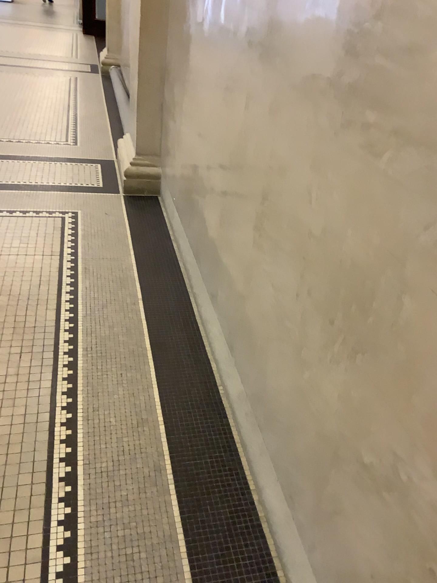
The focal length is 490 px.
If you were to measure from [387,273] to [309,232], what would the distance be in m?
0.34

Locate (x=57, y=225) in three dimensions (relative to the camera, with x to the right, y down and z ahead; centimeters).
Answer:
(-105, -42, 313)

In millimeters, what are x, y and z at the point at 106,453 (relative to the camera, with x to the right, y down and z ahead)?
(-407, 591, 1755)

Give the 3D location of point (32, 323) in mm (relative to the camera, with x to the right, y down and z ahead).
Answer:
(-885, 158, 2289)

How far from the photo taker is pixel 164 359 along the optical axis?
2213mm

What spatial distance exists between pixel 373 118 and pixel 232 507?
1297 mm

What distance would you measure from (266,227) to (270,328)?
1.02 ft

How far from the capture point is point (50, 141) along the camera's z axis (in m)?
4.48

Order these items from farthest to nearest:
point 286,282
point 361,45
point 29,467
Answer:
point 29,467 → point 286,282 → point 361,45

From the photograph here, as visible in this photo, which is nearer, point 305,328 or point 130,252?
point 305,328

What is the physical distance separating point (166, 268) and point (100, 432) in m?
1.23

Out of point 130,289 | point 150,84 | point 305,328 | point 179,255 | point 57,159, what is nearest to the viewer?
point 305,328

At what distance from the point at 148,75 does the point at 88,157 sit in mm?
1115

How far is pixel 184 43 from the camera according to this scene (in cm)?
256

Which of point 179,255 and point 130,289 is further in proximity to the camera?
point 179,255

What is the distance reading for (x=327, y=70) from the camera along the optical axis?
3.58ft

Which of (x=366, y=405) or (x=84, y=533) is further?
(x=84, y=533)

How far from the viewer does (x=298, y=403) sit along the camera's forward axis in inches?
51.7

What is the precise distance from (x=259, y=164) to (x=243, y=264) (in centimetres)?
36

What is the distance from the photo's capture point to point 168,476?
5.58 ft

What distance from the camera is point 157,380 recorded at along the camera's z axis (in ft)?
6.88

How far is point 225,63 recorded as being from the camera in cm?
184

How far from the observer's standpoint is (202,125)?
2215 millimetres
